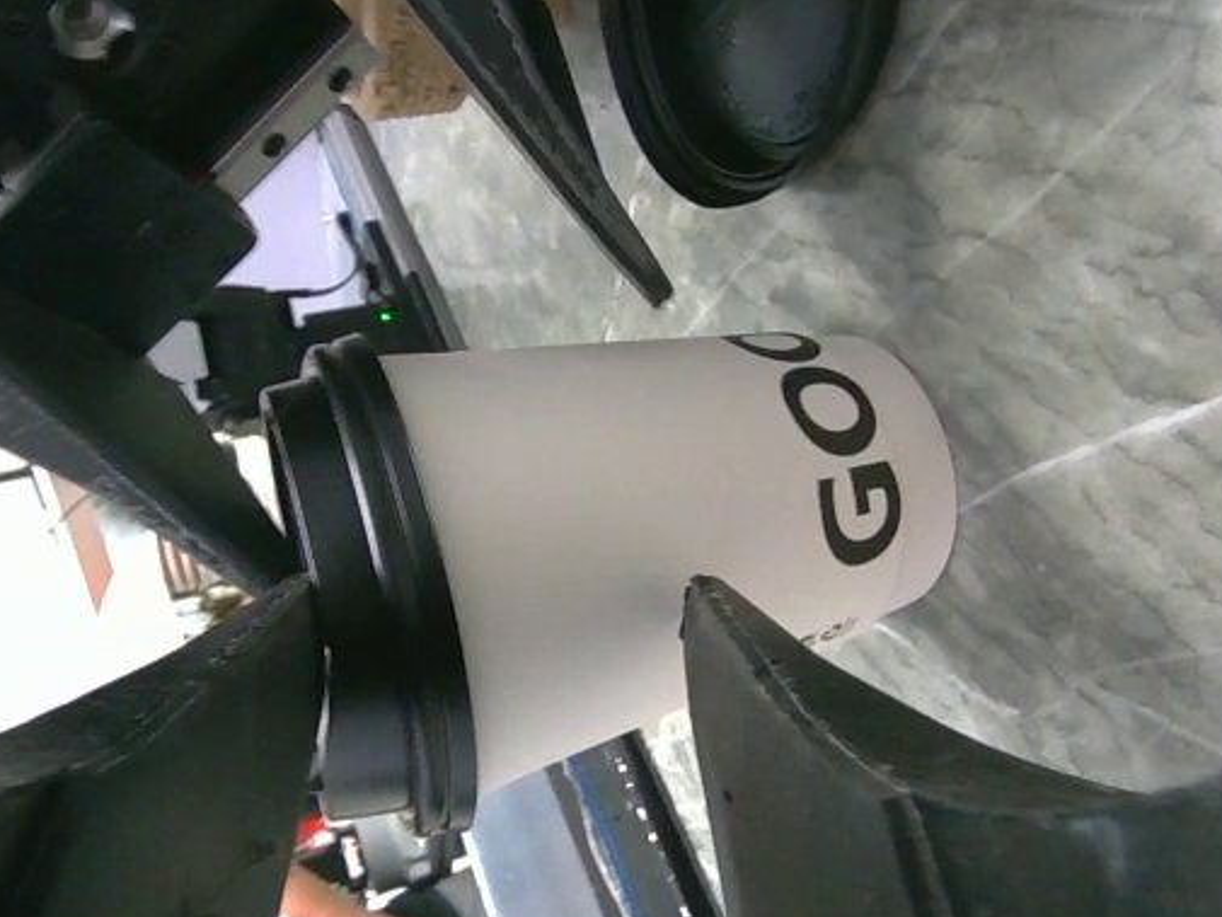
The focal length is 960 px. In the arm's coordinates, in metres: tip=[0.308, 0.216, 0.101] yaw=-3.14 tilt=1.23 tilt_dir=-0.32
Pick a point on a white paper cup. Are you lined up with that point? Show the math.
White paper cup: at (567, 480)
Going straight down, the gripper lands at: (766, 532)
Offset right in the image: about -0.004 m
Offset up in the image: about 0.016 m
Image right, in the arm's axes = (cos(yaw), sin(yaw)) = (cos(-3.14), sin(-3.14)) = (-1.000, -0.002)
Image up, in the arm's axes = (-sin(yaw), cos(yaw)) = (0.002, -1.000)
Move = offset right * image right + offset up * image up = -0.004 * (-1.000, -0.002) + 0.016 * (0.002, -1.000) = (0.004, -0.016) m
New position = tip + move = (0.308, 0.216) + (0.004, -0.016) = (0.312, 0.200) m
Length of the move = sqrt(0.004^2 + (-0.016)^2) = 0.016 m
Lined up (within 0.02 m)? 0.016 < 0.02, so yes
